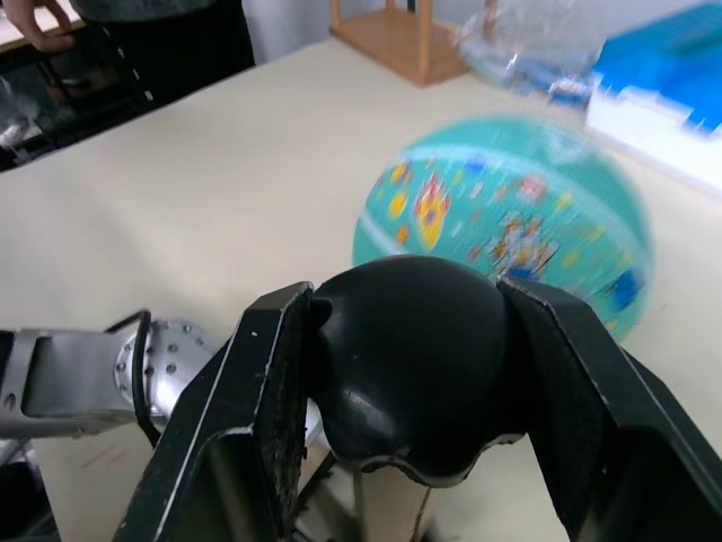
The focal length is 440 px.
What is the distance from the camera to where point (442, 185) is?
0.238 metres

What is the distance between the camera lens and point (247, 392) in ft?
0.200

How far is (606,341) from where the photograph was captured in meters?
0.066

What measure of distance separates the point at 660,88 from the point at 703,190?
0.112 metres

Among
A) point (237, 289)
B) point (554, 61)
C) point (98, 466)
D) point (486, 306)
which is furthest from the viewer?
point (554, 61)

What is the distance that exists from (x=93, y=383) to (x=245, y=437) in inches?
9.90

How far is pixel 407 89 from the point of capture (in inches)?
25.82

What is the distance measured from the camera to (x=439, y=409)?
71 millimetres

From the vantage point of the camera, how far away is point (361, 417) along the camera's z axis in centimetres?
7.2

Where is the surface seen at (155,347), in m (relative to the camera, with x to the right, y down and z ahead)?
(-0.121, 0.047, 0.261)

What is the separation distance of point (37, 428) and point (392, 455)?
0.271 m

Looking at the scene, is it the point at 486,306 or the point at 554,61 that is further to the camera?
the point at 554,61

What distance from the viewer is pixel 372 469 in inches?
2.83

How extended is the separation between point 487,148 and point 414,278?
0.176m

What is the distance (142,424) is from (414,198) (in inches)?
7.71

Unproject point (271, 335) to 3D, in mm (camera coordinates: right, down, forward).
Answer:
(-14, 11, 71)

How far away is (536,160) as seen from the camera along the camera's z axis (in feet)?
0.760

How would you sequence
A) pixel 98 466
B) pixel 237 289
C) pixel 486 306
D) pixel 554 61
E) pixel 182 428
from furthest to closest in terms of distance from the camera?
pixel 554 61 > pixel 237 289 > pixel 98 466 > pixel 486 306 > pixel 182 428

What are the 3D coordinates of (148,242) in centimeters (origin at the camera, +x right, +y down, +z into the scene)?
(-23.3, -2.8, 48.6)

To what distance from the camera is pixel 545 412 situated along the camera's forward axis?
0.241 feet

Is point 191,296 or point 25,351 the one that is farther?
point 191,296

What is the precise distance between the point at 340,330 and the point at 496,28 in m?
0.704

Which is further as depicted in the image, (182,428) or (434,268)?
(434,268)
